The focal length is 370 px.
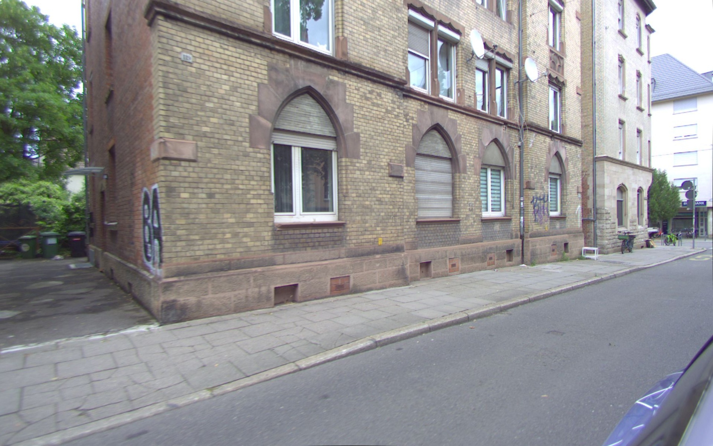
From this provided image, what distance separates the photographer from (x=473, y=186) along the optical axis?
11.1 m

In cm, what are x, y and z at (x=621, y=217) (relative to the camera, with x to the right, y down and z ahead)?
(1464, -9, 2000)

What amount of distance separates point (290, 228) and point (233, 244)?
109 centimetres

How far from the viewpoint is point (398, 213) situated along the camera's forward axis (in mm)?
8575

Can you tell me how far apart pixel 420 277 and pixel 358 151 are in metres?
3.57

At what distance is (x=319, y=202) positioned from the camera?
26.0 feet

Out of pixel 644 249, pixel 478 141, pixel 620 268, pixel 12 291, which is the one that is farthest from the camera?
pixel 644 249

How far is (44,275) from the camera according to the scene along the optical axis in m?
10.4

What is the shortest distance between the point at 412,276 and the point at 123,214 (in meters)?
6.77

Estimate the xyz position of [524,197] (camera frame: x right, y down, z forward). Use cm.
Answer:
(607, -73, 1295)

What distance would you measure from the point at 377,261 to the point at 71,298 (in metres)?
6.19

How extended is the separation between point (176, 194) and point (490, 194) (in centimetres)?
984

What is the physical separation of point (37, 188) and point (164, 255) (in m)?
18.2

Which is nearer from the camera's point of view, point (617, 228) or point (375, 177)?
point (375, 177)

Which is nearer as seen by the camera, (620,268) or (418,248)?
(418,248)

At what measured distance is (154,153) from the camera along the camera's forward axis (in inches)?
217

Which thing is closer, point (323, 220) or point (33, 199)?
point (323, 220)

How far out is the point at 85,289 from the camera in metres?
8.25

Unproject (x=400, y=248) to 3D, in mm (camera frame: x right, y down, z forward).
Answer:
(1133, 659, 8594)

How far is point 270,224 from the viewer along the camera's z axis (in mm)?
6467

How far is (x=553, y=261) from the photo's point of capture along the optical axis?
13631mm

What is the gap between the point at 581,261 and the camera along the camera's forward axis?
45.3ft

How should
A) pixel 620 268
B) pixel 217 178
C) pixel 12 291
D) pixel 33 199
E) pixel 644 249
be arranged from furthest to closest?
pixel 644 249
pixel 33 199
pixel 620 268
pixel 12 291
pixel 217 178
